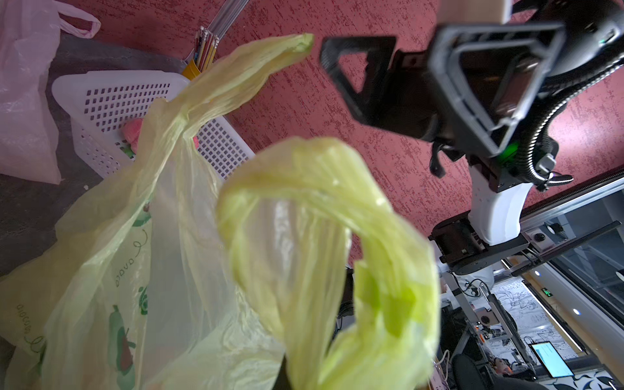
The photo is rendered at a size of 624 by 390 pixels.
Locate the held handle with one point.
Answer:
(323, 219)

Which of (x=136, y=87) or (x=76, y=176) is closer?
(x=76, y=176)

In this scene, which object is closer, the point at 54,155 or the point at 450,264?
the point at 54,155

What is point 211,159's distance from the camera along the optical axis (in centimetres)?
52.4

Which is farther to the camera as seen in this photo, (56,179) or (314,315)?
(56,179)

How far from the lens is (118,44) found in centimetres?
51.6

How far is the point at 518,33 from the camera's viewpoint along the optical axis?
11.1cm

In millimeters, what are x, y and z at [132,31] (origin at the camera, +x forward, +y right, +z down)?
(519, -420, -360)

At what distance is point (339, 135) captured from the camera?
2.405ft

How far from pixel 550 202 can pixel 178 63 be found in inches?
46.54

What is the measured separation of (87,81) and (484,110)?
0.44 metres

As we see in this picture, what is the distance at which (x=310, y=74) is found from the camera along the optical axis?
692 mm

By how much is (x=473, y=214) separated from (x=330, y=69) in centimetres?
32.8

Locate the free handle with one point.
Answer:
[256, 64]

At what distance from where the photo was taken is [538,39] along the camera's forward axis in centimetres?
11.6

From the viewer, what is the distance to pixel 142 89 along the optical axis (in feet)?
1.26

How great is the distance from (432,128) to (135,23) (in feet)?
2.26

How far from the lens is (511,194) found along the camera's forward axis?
0.854ft

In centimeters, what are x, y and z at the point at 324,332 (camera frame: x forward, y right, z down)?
(7.6, 0.5, 4.5)
